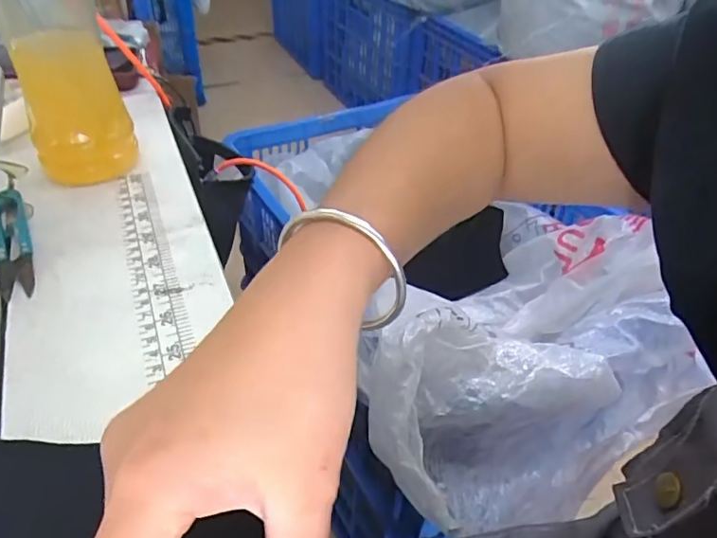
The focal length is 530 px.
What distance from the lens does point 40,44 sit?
1.083 feet

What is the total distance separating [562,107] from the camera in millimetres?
277

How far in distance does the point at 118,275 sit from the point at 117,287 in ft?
0.034

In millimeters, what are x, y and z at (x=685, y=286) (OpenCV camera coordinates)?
(153, 8, 254)

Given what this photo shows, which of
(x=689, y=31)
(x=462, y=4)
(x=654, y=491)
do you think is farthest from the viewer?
(x=462, y=4)

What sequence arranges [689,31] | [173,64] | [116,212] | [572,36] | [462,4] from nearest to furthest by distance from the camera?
[689,31] → [116,212] → [572,36] → [462,4] → [173,64]

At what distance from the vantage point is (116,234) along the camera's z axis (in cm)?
34.1

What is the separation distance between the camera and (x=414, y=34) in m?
1.877

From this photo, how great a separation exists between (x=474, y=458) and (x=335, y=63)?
228.6 centimetres

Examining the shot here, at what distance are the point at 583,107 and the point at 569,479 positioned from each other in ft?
1.248

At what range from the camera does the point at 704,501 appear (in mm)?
214

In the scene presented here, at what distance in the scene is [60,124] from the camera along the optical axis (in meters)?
0.360

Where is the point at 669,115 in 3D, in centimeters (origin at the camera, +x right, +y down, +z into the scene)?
(12.5, -6.2, 21.9)

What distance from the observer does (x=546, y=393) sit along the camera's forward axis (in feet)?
1.506

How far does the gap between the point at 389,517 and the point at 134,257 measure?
524 millimetres

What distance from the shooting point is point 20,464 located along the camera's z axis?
0.209m

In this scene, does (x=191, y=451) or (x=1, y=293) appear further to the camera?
(x=1, y=293)

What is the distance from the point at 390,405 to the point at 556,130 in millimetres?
243

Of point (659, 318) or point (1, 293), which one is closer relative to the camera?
point (1, 293)

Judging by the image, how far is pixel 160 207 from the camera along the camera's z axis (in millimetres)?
365

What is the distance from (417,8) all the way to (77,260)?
179.8 centimetres

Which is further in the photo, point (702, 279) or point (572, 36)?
point (572, 36)

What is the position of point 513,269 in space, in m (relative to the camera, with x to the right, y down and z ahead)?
(0.232, 0.001, 0.806)
